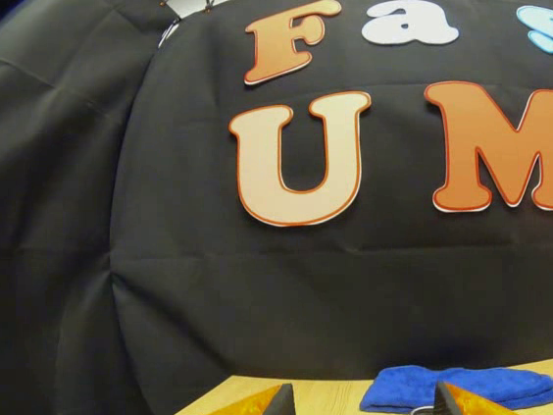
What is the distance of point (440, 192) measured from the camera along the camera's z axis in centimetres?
46.2

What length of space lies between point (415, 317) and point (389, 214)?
20.7 cm

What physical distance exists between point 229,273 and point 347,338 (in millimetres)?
255

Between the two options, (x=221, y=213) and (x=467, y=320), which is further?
(x=221, y=213)

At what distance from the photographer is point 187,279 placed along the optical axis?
600mm

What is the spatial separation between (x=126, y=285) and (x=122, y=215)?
0.567 feet

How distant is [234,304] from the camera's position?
0.562 m

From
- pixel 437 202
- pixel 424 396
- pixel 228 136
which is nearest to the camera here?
pixel 424 396

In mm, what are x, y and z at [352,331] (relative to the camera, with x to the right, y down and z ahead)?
(125, 242, 491)

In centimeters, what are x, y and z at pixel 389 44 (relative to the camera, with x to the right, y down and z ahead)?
(19.7, -39.0, 53.6)

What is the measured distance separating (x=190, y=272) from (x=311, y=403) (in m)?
0.357

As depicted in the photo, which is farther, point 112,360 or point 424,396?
point 112,360

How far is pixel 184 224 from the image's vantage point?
622mm

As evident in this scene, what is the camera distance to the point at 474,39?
0.478 metres

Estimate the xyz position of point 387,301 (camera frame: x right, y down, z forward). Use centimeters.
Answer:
(18.3, 17.8, 47.7)

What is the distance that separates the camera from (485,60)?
0.463 metres

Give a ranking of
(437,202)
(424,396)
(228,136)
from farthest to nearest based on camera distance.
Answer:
(228,136) → (437,202) → (424,396)

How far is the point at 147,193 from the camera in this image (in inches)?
25.83

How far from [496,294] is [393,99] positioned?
439 mm

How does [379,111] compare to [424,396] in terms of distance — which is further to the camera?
[379,111]

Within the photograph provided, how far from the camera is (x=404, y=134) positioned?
1.627 feet

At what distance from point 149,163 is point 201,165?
13.9 centimetres

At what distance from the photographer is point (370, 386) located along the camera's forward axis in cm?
42.2
